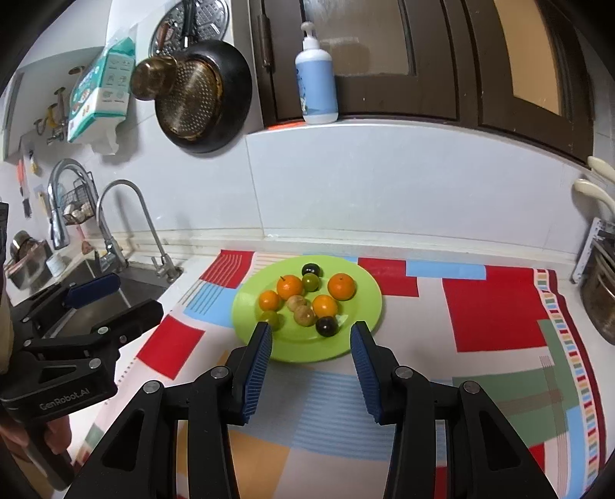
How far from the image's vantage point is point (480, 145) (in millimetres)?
259

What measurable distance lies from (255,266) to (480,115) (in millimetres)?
513

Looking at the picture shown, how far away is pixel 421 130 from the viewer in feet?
0.92

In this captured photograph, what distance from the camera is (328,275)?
1.280ft

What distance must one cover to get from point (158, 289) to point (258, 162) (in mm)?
357

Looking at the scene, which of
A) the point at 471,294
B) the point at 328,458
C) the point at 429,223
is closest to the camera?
the point at 328,458

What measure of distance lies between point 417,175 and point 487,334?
0.26m

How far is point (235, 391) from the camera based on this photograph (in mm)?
67

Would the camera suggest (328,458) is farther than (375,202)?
No

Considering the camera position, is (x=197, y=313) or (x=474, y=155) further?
(x=197, y=313)

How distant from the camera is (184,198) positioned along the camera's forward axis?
1.517 ft

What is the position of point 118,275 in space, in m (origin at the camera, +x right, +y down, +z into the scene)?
(-0.574, 0.032, 0.535)

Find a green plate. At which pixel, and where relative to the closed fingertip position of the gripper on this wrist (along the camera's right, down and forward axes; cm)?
[361, 307], offset (6.9, 2.3, 19.2)

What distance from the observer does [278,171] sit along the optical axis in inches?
14.96

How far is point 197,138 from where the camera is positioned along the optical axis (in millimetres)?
336

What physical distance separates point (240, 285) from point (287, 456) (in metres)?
0.30

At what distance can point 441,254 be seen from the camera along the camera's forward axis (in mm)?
368

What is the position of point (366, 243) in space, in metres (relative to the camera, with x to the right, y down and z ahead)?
(0.096, -0.036, 0.403)
